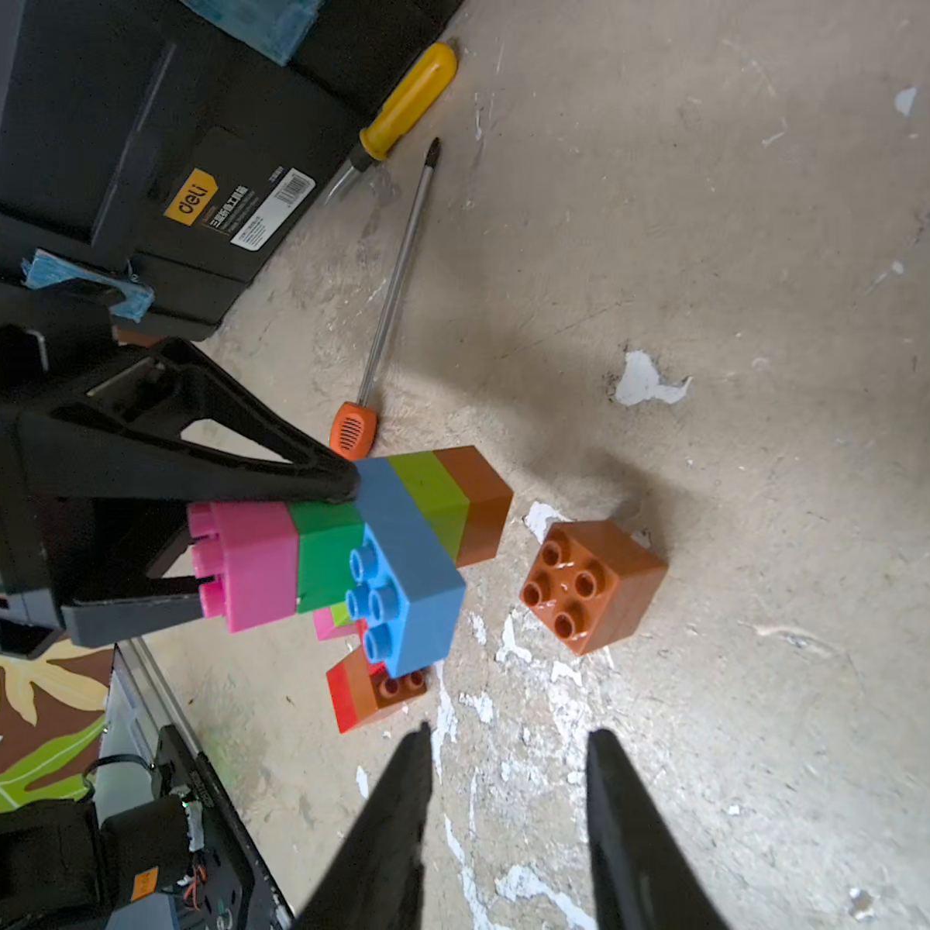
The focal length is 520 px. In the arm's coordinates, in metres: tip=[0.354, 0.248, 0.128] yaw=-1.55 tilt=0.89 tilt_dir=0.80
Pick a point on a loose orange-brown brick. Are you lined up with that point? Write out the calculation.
Loose orange-brown brick: at (596, 583)
Where the gripper would land if it went straight down: (723, 652)
Error right in the image ≈ -0.026 m
Error up in the image ≈ 0.024 m
Image right, in the arm's axes = (cos(yaw), sin(yaw)) = (cos(-1.55), sin(-1.55)) = (0.021, -1.000)
Image up, in the arm's axes = (-sin(yaw), cos(yaw)) = (1.000, 0.021)
Move = error right * image right + error up * image up = -0.026 * (0.021, -1.000) + 0.024 * (1.000, 0.021) = (0.023, 0.027) m
Goal = tip + move = (0.354, 0.248) + (0.023, 0.027) = (0.377, 0.275) m
Length of the move = sqrt(0.023^2 + 0.027^2) = 0.035 m
Lined up (within 0.02 m)? 0.035 >= 0.02, so no
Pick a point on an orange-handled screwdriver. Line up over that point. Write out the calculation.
Orange-handled screwdriver: at (383, 323)
Where the gripper would land if it went straight down: (723, 652)
Error right in the image ≈ -0.187 m
Error up in the image ≈ 0.153 m
Image right, in the arm's axes = (cos(yaw), sin(yaw)) = (cos(-1.55), sin(-1.55)) = (0.021, -1.000)
Image up, in the arm's axes = (-sin(yaw), cos(yaw)) = (1.000, 0.021)
Move = error right * image right + error up * image up = -0.187 * (0.021, -1.000) + 0.153 * (1.000, 0.021) = (0.149, 0.190) m
Goal = tip + move = (0.354, 0.248) + (0.149, 0.190) = (0.503, 0.438) m
Length of the move = sqrt(0.149^2 + 0.190^2) = 0.241 m
Lined up already (within 0.02 m)? 0.241 >= 0.02, so no
